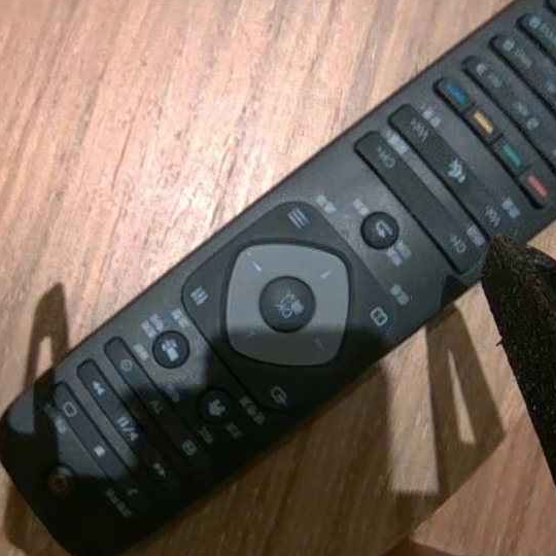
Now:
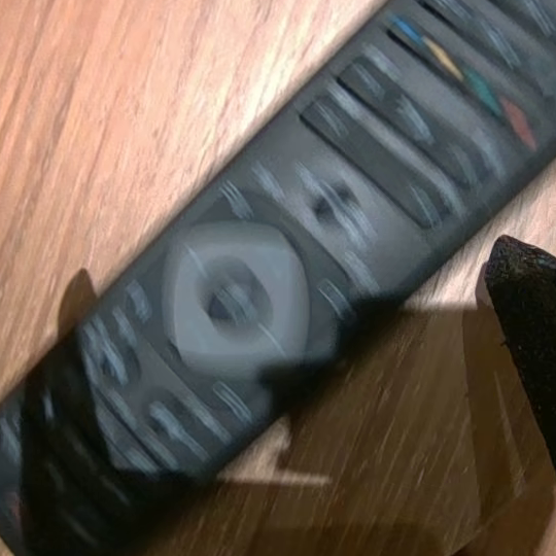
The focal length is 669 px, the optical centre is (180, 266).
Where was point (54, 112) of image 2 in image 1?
[76, 114]
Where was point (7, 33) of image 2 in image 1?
[27, 38]
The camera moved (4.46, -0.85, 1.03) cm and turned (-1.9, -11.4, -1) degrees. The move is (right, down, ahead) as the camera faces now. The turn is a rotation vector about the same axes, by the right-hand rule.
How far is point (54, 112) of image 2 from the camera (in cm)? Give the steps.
Same point in image 1: (76, 114)
Lens distortion: small
Corrected for the turn = (76, 114) rotated by (1.9, 11.4, 1) degrees = (213, 92)
Disparity in x = 213 - 54 = 159 px
Pixels from centre = 213 - 180 = 33 px
Depth = (focal length * move right - pixels from centre * move ahead) / disparity = (669 * 4.46 - 33 * 1.03) / 159 = (2983.74 - 33.99) / 159 = 2949.75 / 159 = 18.6 cm
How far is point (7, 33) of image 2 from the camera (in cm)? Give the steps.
Same point in image 1: (27, 38)
Lens distortion: small
Corrected for the turn = (27, 38) rotated by (1.9, 11.4, 1) degrees = (166, 17)
Disparity in x = 166 - 7 = 159 px
Pixels from centre = 166 - 180 = -14 px
Depth = (focal length * move right - pixels from centre * move ahead) / disparity = (669 * 4.46 - (-14) * 1.03) / 159 = (2983.74 - (-14.42)) / 159 = 2998.16 / 159 = 18.9 cm
